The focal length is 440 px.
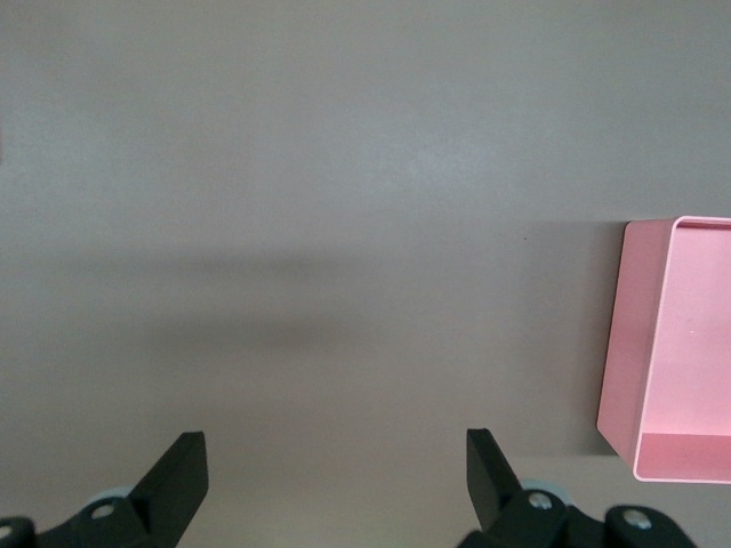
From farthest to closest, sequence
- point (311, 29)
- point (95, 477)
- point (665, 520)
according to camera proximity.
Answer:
point (95, 477)
point (311, 29)
point (665, 520)

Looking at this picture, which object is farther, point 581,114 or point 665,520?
point 581,114

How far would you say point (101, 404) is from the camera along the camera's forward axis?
59.5 cm

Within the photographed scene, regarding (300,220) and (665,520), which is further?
(300,220)

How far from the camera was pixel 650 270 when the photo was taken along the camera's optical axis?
0.52 meters

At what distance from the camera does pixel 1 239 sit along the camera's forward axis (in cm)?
55.4

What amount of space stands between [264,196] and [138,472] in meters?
0.42

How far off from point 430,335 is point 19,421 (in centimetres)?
56.7

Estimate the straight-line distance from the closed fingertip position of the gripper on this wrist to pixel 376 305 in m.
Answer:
0.42

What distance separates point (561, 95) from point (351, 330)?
1.316 feet

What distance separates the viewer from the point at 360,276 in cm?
57.9

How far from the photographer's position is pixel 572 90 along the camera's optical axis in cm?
54.8

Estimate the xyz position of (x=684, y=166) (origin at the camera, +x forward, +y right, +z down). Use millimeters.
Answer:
(568, 410, -142)

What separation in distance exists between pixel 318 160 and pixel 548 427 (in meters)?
0.48

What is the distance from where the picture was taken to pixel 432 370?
0.60 meters

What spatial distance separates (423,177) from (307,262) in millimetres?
183

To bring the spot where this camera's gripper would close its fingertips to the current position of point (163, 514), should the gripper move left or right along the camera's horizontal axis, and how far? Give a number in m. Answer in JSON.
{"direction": "left", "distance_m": 0.045}

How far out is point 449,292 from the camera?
23.08 inches

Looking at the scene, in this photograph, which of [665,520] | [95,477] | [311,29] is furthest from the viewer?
[95,477]

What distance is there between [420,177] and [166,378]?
0.43 metres

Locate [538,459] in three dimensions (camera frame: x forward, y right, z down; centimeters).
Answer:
(63.0, 24.4, 26.4)

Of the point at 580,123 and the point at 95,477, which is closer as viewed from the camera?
the point at 580,123

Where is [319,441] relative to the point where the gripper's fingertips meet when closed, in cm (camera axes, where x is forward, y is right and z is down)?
(45.1, -5.8, 17.1)

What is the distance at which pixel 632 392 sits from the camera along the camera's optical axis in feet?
1.79

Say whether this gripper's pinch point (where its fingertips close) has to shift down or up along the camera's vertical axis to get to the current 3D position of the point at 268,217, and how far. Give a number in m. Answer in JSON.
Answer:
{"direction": "up", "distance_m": 0.134}

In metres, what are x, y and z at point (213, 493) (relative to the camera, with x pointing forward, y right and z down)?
(0.621, -0.220, 0.309)

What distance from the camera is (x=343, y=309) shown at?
58.6 centimetres
